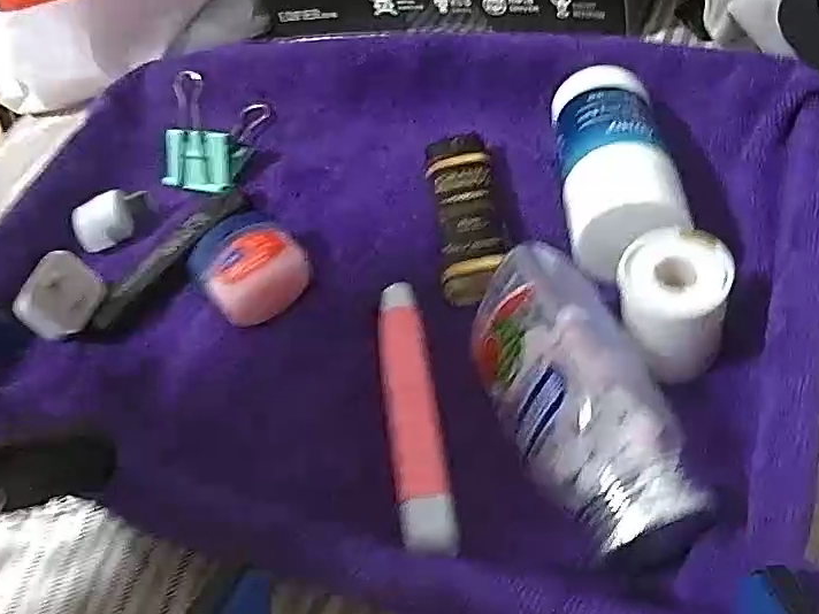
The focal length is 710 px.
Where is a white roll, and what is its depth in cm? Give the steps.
Pixel: (672, 274)
Opposite edges: (676, 228), (676, 384)
Size in pixels = 384 − 228 = 156 px
Real size ≈ 4.2 cm
Depth = focal length × real size / size in pixels = 710 × 4.2 / 156 = 19.1 cm
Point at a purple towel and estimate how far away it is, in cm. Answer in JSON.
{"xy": [250, 435], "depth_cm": 20.6}
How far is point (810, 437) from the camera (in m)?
0.14
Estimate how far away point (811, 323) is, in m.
0.16
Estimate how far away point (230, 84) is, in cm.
30.1
